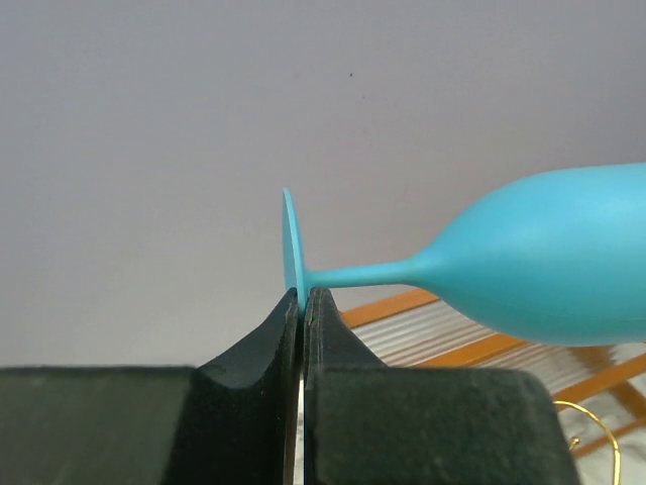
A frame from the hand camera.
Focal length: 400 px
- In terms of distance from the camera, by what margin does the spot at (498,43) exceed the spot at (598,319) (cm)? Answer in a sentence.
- It's 30.6 cm deeper.
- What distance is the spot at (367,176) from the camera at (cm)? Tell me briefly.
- 51.3 cm.
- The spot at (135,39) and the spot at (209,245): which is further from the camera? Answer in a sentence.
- It would be the spot at (209,245).
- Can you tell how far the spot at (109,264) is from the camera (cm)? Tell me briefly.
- 47.6 cm from the camera.
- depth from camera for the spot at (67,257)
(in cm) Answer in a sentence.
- Its depth is about 45.1 cm.
